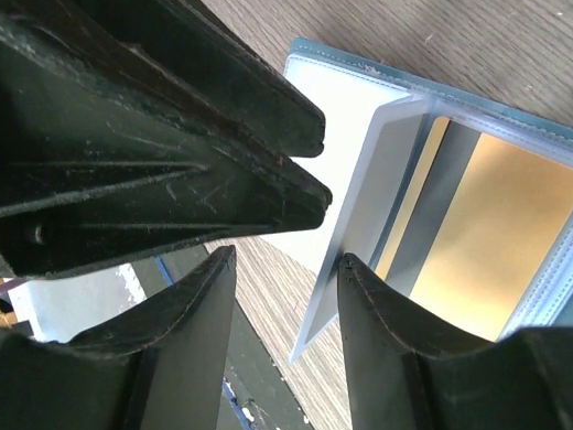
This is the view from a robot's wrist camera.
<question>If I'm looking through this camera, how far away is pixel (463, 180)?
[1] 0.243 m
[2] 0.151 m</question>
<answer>2</answer>
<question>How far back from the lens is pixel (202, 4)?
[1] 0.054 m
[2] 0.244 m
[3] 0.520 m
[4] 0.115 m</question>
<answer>4</answer>
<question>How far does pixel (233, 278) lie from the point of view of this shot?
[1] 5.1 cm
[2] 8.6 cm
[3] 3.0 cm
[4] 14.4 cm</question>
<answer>4</answer>
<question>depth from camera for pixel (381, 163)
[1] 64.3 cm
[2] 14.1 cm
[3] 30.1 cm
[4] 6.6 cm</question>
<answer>2</answer>
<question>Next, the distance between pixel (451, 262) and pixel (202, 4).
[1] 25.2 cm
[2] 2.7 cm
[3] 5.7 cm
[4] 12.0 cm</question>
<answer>4</answer>
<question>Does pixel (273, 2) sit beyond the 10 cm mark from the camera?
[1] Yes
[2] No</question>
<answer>1</answer>
